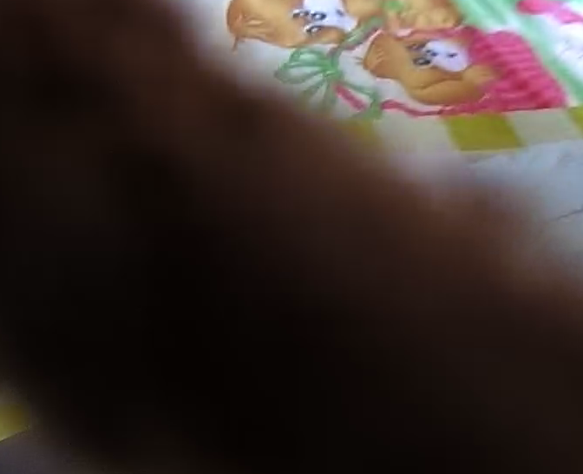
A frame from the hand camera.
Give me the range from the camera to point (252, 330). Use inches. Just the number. 3.2
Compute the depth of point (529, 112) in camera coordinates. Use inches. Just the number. 19.4
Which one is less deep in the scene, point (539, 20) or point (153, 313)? point (153, 313)
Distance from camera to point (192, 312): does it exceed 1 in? Yes
